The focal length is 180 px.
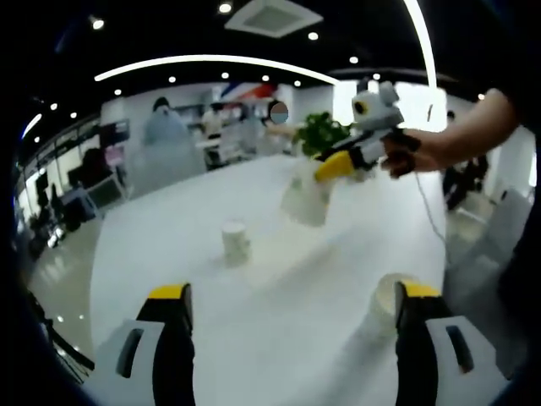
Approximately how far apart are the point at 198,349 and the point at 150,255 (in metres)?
0.308

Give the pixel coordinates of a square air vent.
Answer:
[271,17]

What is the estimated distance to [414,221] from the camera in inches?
18.87

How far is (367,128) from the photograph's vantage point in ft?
0.815

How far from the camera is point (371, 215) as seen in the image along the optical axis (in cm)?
52.6

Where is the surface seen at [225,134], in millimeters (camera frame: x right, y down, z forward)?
(-950, -1087, 2398)

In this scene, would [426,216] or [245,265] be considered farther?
[426,216]

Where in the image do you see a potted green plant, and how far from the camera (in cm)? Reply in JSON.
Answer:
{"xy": [322, 132], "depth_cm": 68.8}

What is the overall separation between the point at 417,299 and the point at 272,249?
14.06 inches

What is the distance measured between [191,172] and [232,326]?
97.7 centimetres

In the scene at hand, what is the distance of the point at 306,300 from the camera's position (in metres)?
0.281

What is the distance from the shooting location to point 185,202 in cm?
64.6

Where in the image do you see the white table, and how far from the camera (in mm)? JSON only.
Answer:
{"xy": [279, 297], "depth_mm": 289}

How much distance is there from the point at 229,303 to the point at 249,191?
0.505m

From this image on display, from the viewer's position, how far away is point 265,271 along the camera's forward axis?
34.4cm

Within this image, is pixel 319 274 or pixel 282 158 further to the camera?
pixel 282 158

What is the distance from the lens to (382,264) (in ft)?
1.117

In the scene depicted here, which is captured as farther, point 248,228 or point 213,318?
point 248,228

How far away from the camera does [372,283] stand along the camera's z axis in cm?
29.9

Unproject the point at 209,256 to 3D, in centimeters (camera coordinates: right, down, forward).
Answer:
(-18.7, 11.3, 38.0)
